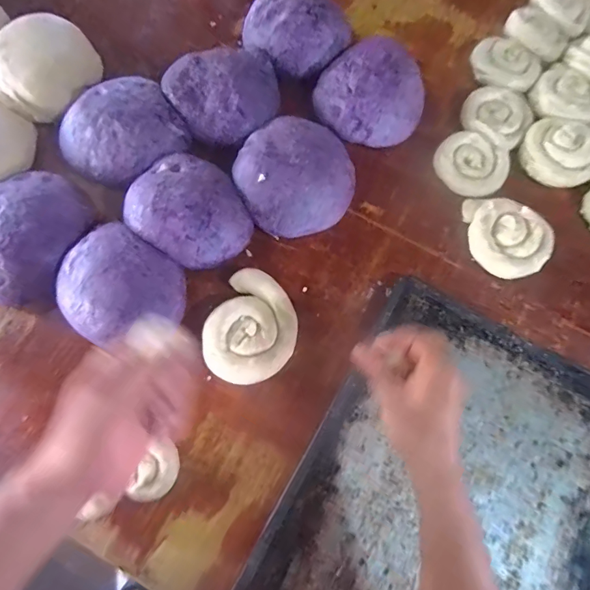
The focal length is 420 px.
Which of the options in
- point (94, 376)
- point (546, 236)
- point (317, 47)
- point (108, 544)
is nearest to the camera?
point (94, 376)

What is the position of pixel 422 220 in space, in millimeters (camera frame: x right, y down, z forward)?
(176, -103, 583)

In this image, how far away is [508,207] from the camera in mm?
552

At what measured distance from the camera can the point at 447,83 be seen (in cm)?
66.9

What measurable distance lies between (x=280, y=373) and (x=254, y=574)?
209 millimetres

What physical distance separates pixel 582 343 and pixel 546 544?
0.239 m

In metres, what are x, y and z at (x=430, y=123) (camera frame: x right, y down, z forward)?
(0.208, -0.263, 0.646)

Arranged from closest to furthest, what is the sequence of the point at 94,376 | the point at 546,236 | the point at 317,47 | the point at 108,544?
the point at 94,376, the point at 108,544, the point at 546,236, the point at 317,47

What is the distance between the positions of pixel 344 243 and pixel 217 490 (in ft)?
1.118

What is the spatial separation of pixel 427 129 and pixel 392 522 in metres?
0.541

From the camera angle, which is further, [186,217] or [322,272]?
[322,272]

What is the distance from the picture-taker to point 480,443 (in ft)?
1.590

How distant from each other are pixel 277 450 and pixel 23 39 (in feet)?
2.134

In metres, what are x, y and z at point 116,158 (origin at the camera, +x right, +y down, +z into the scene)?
(-0.230, -0.176, 0.542)

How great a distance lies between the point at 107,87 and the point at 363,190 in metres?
0.374

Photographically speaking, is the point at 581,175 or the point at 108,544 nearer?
the point at 108,544

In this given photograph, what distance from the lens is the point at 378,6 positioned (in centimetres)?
69.8

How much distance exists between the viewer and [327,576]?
1.431 feet

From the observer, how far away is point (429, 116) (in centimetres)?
65.2

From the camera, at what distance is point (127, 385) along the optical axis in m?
0.273

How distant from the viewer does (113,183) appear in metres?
0.561

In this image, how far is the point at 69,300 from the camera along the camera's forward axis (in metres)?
0.487

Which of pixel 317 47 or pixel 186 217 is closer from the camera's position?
pixel 186 217
